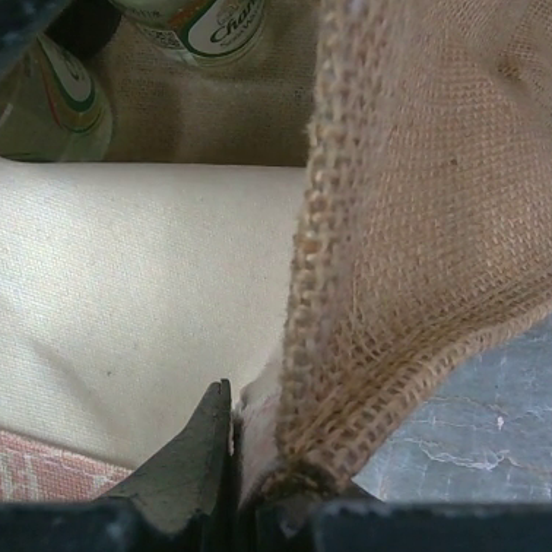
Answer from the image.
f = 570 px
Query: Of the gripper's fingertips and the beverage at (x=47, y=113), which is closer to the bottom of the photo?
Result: the gripper's fingertips
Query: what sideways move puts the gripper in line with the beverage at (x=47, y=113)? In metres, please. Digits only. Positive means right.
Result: -0.080
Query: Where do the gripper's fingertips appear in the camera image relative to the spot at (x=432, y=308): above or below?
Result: below
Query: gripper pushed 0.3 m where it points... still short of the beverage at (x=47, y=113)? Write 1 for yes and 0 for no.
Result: 0
